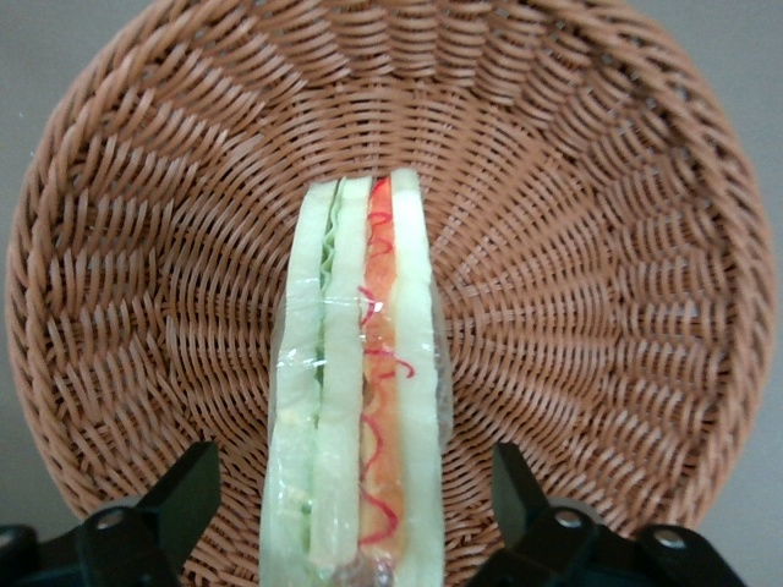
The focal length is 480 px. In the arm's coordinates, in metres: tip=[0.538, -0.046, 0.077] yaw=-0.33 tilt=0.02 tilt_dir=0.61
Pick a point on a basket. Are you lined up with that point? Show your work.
Basket: at (596, 225)
Going straight down, the gripper lands at: (359, 451)
Offset right in the picture ≈ 0.105 m
Offset up in the picture ≈ 0.076 m
Picture right, in the arm's axes = (cos(yaw), sin(yaw)) = (cos(-0.33), sin(-0.33)) = (0.946, -0.324)
Picture up, in the arm's axes = (-sin(yaw), cos(yaw)) = (0.324, 0.946)
Move = offset right · picture right + offset up · picture up = 0.105 · (0.946, -0.324) + 0.076 · (0.324, 0.946) = (0.124, 0.038) m
Goal = tip + move = (0.538, -0.046) + (0.124, 0.038) = (0.662, -0.008) m
Length of the move = √(0.124² + 0.038²) = 0.130 m
Lined up (within 0.02 m)? 0.130 ≥ 0.02, so no
